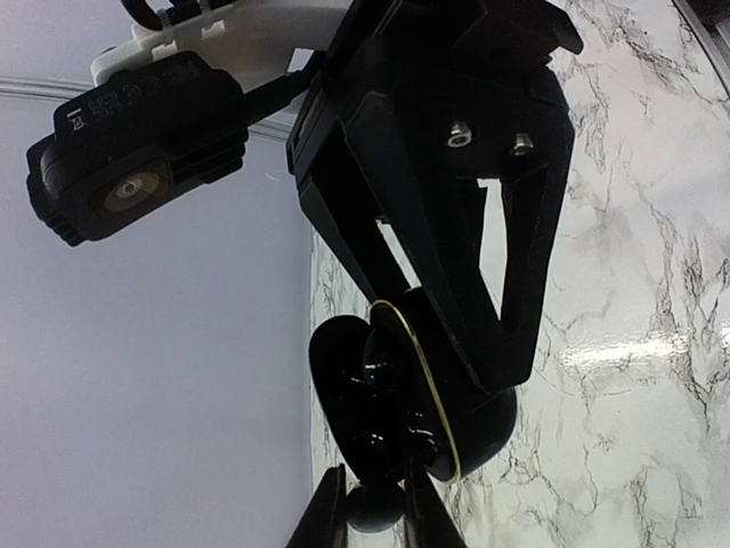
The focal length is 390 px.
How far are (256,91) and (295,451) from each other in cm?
72.2

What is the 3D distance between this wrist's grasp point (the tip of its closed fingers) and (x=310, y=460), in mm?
683

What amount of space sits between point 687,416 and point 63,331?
0.816 m

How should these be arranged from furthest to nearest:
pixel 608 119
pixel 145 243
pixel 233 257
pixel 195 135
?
pixel 233 257 → pixel 145 243 → pixel 608 119 → pixel 195 135

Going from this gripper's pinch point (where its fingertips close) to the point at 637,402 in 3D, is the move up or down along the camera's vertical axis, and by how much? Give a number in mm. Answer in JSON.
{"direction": "down", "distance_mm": 31}

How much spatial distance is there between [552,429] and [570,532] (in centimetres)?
9.0

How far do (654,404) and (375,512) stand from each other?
0.229 m

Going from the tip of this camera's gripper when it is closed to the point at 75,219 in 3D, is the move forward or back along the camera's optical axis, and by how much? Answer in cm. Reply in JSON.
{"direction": "back", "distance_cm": 2.4}

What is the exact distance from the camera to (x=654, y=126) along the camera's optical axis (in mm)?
216

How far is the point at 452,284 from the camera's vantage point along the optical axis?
85 millimetres

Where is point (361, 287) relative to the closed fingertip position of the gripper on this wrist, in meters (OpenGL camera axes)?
(-0.004, 0.052, -0.027)

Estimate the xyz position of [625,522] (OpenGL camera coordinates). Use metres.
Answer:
(0.184, -0.174, -0.200)

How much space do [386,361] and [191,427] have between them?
651 millimetres

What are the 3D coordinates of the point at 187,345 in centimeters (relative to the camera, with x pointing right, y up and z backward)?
(-33.2, -11.4, -63.3)

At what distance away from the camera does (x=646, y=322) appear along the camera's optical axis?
22.0 cm

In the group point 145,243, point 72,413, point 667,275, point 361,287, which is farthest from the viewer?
point 145,243

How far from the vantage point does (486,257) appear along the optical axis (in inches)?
14.27

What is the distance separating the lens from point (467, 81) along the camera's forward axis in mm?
81

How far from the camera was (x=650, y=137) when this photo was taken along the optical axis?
0.720 feet

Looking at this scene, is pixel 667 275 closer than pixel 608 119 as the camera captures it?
Yes

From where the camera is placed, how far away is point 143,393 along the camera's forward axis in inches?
22.63

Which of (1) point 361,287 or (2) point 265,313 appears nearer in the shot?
(1) point 361,287

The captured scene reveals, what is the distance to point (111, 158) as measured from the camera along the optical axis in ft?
0.204

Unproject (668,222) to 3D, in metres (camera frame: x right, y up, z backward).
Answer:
(0.204, 0.041, -0.209)

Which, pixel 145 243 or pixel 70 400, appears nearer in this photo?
pixel 70 400

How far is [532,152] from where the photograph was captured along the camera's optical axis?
0.093m
